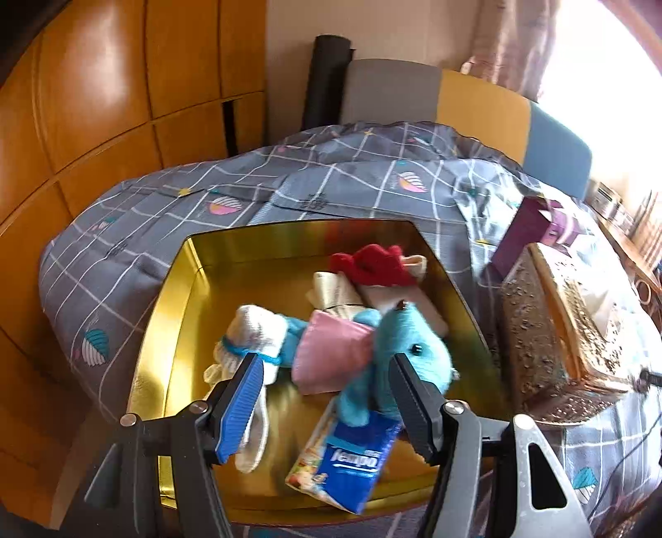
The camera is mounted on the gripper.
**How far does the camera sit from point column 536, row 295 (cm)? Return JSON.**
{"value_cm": 17.5}

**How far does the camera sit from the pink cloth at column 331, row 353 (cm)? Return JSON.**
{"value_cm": 17.2}

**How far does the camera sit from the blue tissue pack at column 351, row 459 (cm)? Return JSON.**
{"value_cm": 13.4}

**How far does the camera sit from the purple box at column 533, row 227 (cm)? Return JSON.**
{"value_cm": 23.2}

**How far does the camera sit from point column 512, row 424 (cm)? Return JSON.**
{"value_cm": 5.8}

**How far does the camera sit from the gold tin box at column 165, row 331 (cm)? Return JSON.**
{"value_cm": 20.8}

